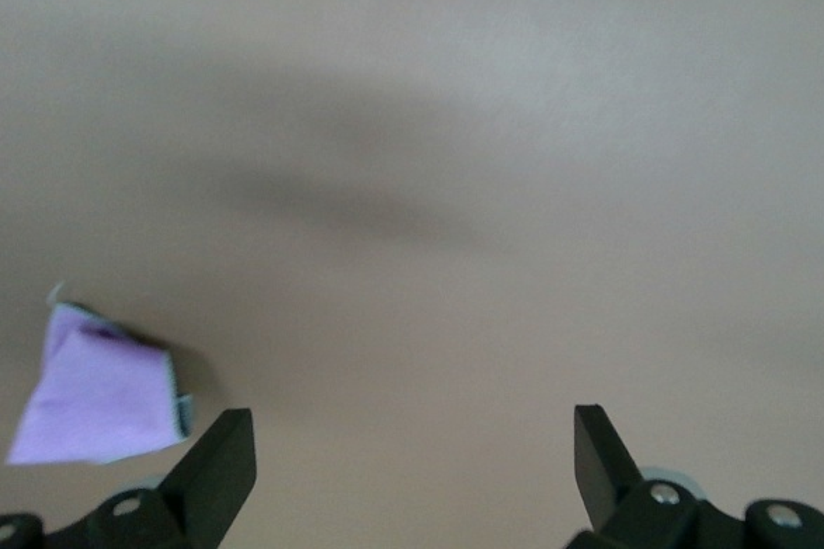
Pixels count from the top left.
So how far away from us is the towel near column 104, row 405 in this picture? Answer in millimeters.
445 millimetres
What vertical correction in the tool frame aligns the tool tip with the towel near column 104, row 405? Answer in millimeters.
Down 130 millimetres
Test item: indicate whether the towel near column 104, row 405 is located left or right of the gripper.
Left
